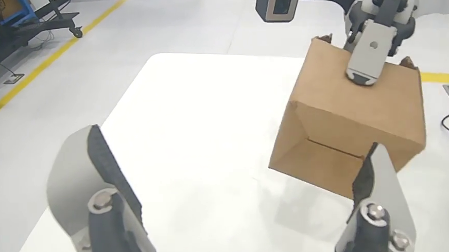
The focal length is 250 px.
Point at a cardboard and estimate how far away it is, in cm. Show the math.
Position in the image: (333, 119)
Opposite edges: (289, 100), (425, 143)
Size in the image = √((425 − 289)² + (143 − 100)²) = 143 px
True size ≈ 8.0 cm
Distance = focal length × true size ÷ size in the image = 250 × 8.0 ÷ 143 = 14.0 cm
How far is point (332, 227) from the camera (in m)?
0.314
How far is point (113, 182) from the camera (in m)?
0.085
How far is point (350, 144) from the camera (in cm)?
15.6
